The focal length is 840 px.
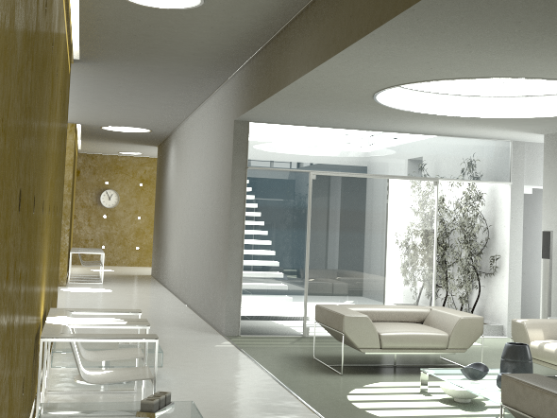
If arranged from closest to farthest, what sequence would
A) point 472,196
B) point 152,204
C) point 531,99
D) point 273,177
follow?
point 531,99, point 273,177, point 472,196, point 152,204

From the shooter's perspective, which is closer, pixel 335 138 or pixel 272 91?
pixel 272 91

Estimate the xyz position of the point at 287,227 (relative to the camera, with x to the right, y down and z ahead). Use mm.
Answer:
(117, 233, 10731)

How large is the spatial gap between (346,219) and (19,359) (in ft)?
24.2

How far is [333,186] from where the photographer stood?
10831 mm

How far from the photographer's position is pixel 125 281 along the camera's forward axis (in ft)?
62.7

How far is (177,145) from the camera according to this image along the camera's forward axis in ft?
55.6

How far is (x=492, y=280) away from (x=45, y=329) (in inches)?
309

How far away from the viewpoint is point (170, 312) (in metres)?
13.0

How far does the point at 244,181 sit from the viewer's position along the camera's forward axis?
10.6 meters

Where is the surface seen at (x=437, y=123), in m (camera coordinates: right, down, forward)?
(1.92, -1.03, 10.01)

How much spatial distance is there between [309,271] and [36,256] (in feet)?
20.6

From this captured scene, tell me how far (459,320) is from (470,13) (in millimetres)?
4111

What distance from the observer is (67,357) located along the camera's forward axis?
7.37 m

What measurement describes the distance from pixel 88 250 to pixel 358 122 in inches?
432

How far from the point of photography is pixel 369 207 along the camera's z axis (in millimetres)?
10943

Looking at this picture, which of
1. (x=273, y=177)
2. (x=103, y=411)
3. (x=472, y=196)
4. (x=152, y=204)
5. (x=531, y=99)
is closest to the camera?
(x=103, y=411)

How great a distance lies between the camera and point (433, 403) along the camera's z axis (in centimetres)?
687

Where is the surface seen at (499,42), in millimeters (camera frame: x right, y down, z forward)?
(1507, -1134, 5614)

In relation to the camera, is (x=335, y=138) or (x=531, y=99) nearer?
(x=531, y=99)

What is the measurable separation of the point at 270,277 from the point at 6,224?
8.03m

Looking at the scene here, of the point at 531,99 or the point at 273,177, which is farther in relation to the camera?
the point at 273,177

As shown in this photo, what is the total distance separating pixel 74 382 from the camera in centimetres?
722
